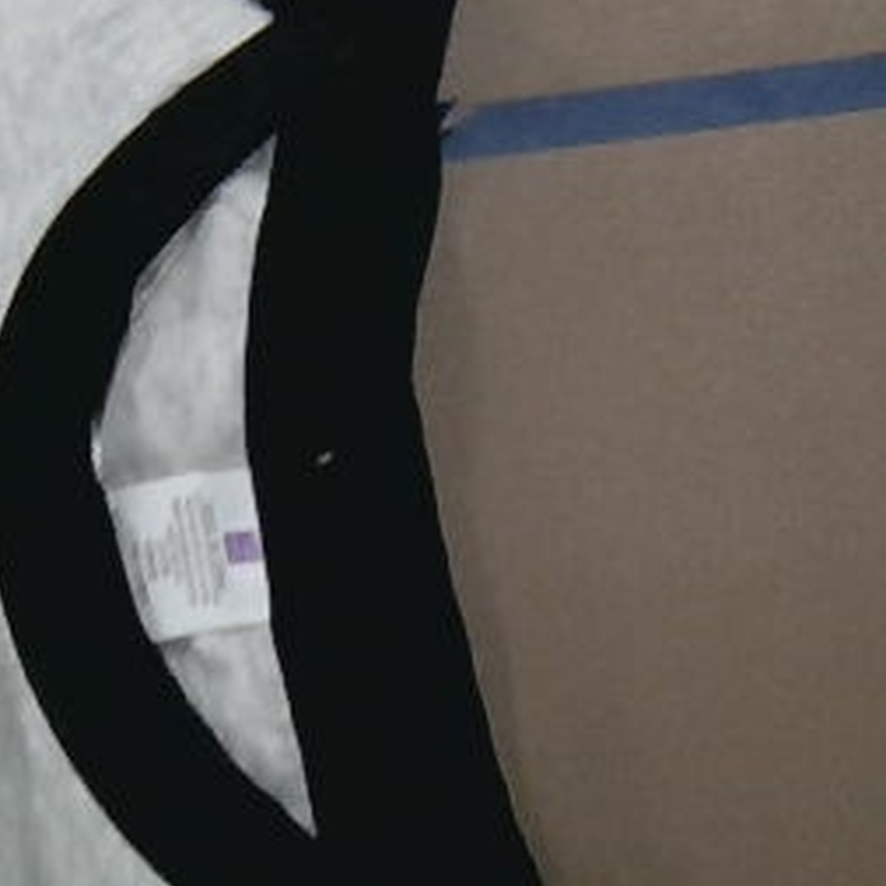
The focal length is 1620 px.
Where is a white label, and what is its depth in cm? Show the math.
Position in the image: (187, 569)
Opposite edges: (178, 478), (205, 634)
Span in the image = √((205 − 178)² + (634 − 478)²) = 158 px
Actual span ≈ 2.6 cm
Depth = focal length × actual span / span in the image = 1620 × 2.6 / 158 = 26.7 cm
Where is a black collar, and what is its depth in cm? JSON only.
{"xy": [36, 453], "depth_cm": 26.0}
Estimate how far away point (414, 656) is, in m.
0.249
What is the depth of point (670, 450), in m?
0.256
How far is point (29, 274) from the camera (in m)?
0.268
